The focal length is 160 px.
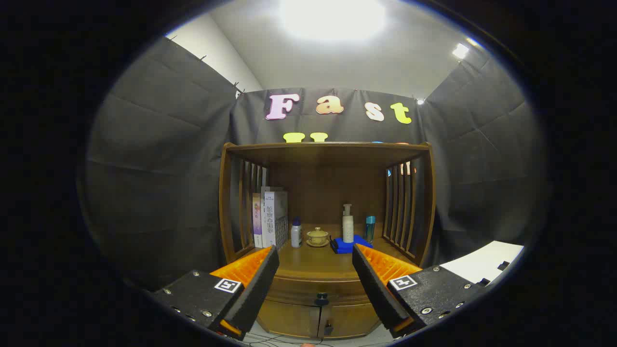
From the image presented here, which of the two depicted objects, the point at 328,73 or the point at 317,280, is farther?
the point at 328,73

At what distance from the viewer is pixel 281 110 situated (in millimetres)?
1251

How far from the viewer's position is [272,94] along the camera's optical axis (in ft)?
4.271

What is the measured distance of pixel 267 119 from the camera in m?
1.235

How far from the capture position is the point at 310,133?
1.195m

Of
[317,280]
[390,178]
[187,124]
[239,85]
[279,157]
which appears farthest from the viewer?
[239,85]

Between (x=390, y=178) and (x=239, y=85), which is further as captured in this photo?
(x=239, y=85)

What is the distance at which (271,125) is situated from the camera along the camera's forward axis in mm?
1222

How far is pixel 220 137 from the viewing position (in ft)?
3.359

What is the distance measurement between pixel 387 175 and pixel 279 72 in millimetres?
2640

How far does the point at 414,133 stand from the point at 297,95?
1183mm

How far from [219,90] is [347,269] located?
1.651 m

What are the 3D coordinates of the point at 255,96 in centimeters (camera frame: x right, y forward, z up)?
(-55.1, 126.1, 92.8)

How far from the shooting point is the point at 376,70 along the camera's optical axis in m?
1.634

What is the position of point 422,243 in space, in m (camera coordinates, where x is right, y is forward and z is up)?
(0.298, 0.319, -0.199)

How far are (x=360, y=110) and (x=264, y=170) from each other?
1075mm

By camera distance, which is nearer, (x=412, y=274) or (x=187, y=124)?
(x=412, y=274)

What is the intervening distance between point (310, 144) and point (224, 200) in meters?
0.273

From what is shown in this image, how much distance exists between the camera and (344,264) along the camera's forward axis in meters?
0.409

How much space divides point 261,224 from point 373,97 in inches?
62.28

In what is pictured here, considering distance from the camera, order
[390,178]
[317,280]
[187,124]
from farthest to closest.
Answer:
[187,124] → [390,178] → [317,280]

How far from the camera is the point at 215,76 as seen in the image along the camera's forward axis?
915mm

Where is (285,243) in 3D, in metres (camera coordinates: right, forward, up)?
(-0.110, 0.591, -0.296)
